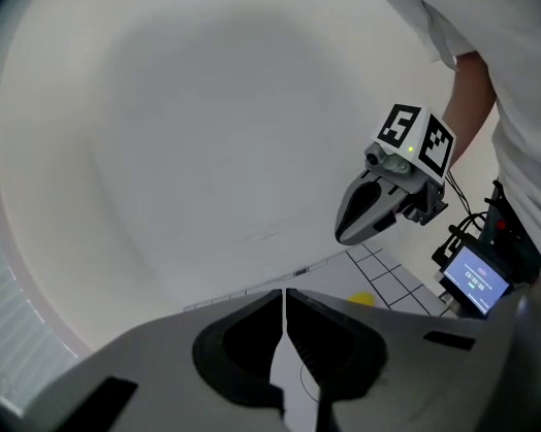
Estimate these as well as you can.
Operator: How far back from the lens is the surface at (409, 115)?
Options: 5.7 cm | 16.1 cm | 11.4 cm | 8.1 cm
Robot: 11.4 cm
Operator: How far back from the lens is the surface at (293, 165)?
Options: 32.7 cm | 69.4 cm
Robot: 32.7 cm
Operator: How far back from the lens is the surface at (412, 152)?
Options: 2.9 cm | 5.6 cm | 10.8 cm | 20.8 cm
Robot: 10.8 cm
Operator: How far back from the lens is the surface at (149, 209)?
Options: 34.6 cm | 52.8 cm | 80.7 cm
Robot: 34.6 cm
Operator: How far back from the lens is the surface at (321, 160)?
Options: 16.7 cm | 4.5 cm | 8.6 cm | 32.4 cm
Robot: 32.4 cm
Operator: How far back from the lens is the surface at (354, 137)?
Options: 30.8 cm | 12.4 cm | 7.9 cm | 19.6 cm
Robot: 30.8 cm
